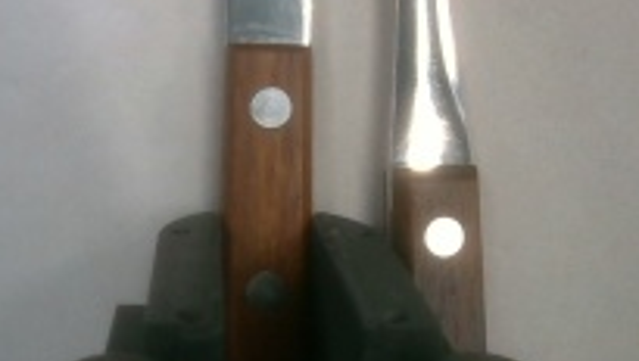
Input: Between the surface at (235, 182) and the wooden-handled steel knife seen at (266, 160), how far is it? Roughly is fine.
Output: around 5mm
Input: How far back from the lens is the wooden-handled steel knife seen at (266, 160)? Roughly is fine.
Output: around 86mm
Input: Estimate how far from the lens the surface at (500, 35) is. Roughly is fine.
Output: around 118mm
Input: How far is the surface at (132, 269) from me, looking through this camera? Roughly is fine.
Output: around 107mm
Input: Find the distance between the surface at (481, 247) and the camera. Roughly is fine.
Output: around 109mm
